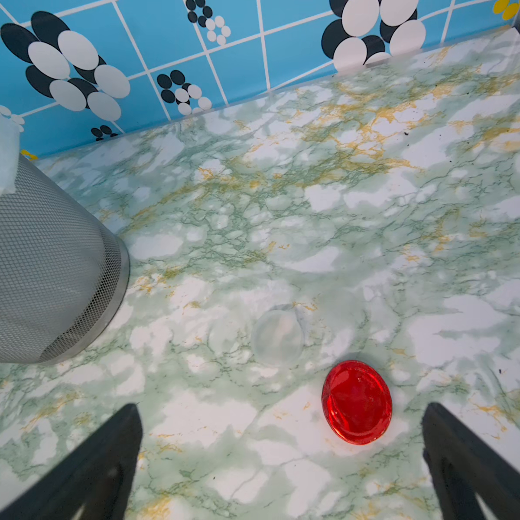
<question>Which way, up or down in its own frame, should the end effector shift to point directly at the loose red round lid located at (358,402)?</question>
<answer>down</answer>
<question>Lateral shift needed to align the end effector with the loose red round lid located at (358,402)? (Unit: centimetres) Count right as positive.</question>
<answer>7.4</answer>
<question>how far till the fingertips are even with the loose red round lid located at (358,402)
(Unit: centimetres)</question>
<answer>11.7</answer>
